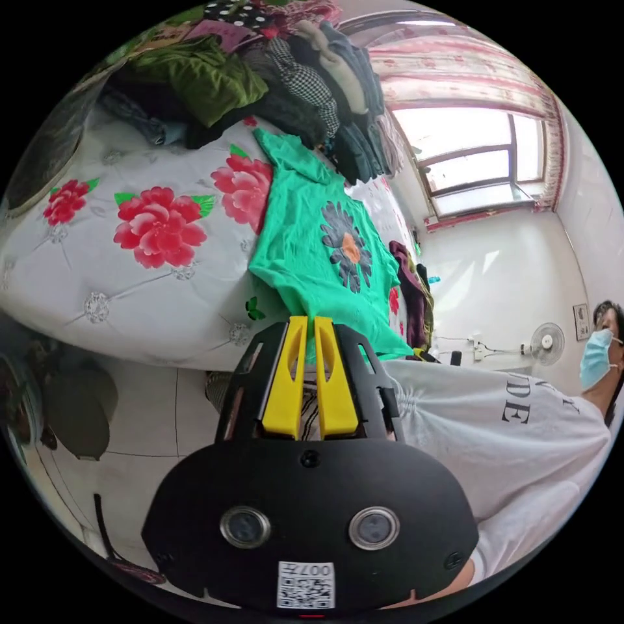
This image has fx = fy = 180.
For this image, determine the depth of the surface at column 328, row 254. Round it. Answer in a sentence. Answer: Relative to the camera, the surface at column 328, row 254 sits at a depth of 19 inches.
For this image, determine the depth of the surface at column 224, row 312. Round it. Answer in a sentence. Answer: Relative to the camera, the surface at column 224, row 312 sits at a depth of 10 inches.
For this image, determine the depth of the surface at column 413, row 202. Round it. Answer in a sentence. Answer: Relative to the camera, the surface at column 413, row 202 sits at a depth of 80 inches.
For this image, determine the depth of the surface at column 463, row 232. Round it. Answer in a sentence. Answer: Relative to the camera, the surface at column 463, row 232 sits at a depth of 80 inches.
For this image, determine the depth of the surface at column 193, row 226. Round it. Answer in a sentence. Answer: Relative to the camera, the surface at column 193, row 226 sits at a depth of 9 inches.
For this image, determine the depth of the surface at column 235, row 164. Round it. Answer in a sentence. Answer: Relative to the camera, the surface at column 235, row 164 sits at a depth of 11 inches.
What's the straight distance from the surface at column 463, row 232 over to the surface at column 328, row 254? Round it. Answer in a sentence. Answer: The straight-line distance between the surface at column 463, row 232 and the surface at column 328, row 254 is 115 inches.
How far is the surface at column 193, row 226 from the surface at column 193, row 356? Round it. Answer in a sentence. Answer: The straight-line distance between the surface at column 193, row 226 and the surface at column 193, row 356 is 7 inches.
